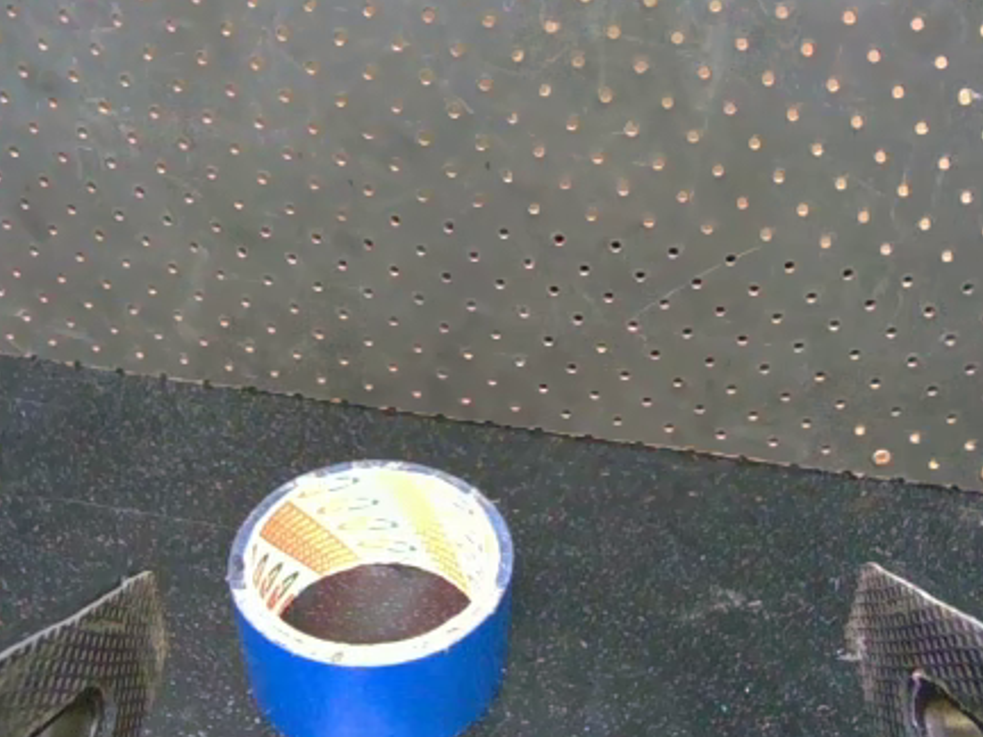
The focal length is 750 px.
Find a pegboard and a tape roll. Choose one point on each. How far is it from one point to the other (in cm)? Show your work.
Pegboard: pixel (767, 203), depth ≈ 32.0 cm
Tape roll: pixel (372, 547), depth ≈ 29.5 cm
Difference across the image ≈ 21.7 cm
Depth difference = 32.0 − 29.5 = 2.5 cm
Straight-line distance = √(difference across the image² + depth difference²) = √(21.7² + 2.5²) = 21.8 cm
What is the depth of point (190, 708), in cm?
24.5
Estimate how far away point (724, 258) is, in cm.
33.3
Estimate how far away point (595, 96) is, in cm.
31.3
